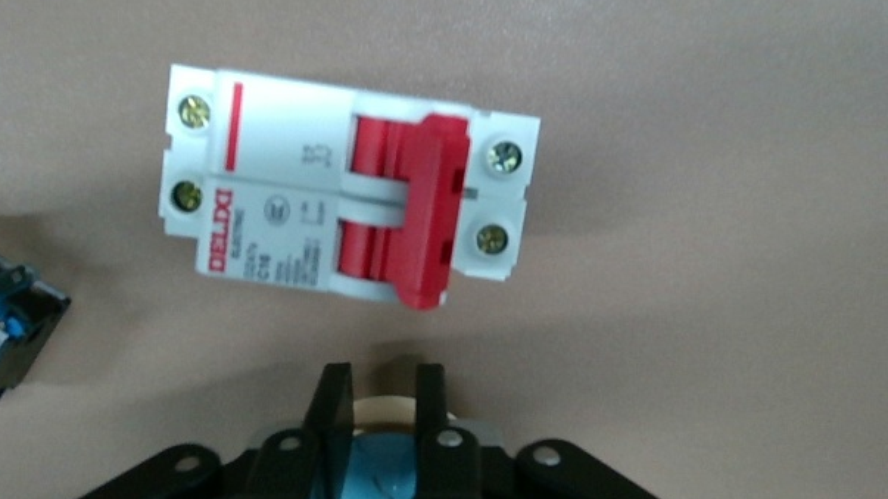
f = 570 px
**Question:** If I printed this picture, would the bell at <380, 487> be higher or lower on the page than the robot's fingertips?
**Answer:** lower

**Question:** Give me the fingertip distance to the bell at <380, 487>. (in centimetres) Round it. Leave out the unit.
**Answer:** 3

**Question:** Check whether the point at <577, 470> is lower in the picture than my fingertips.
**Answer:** yes

